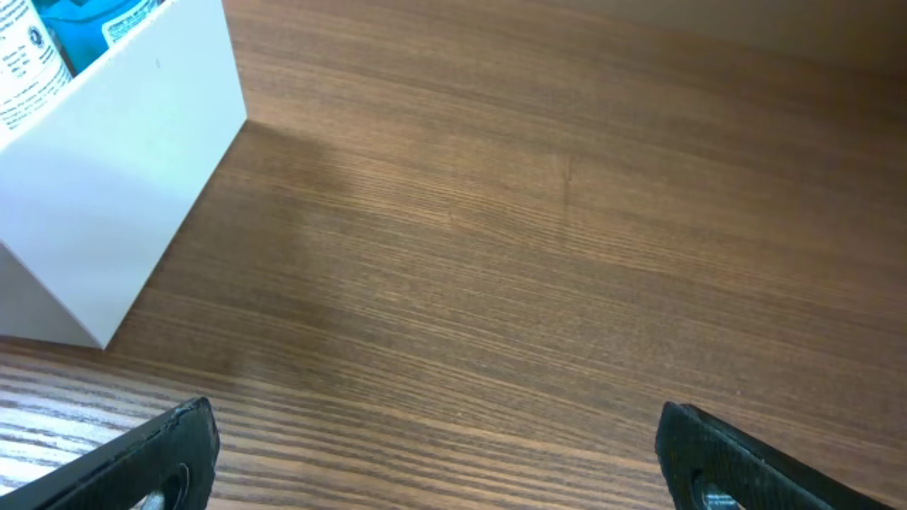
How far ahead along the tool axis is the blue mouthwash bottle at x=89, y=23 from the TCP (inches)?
6.6 in
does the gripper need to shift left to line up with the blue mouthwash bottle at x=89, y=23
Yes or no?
yes
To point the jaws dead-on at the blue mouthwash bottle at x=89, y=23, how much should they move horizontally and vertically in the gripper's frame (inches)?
6.8 in left; 3.2 in up
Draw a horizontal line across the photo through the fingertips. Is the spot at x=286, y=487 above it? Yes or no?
no
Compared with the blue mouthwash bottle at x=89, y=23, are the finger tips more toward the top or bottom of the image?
bottom
